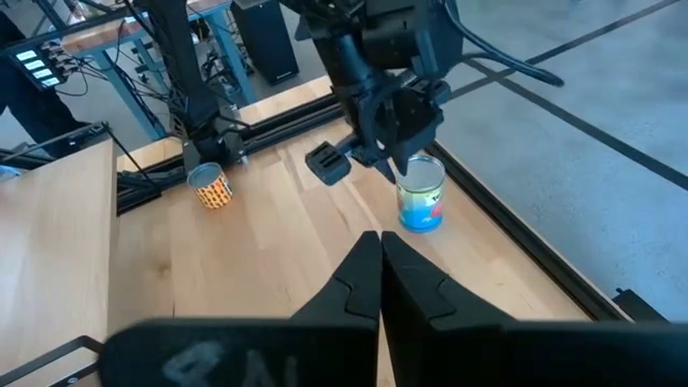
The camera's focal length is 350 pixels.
1. The location of the blue-labelled can @ (421, 184): how do I move the orange-labelled can @ (206, 181) there, using the camera's left/right, up/down and forward/back? Answer in centimetres. A rough figure will do.
35 cm to the right, 1 cm down, 15 cm back.
2. Would a finger opening of 4 cm be too small for the blue-labelled can @ (421, 184)? Return a boolean.
True
3. Is the orange-labelled can @ (206, 181) too wide for the fingers, given they open to 2.3 cm? Return a boolean.
True
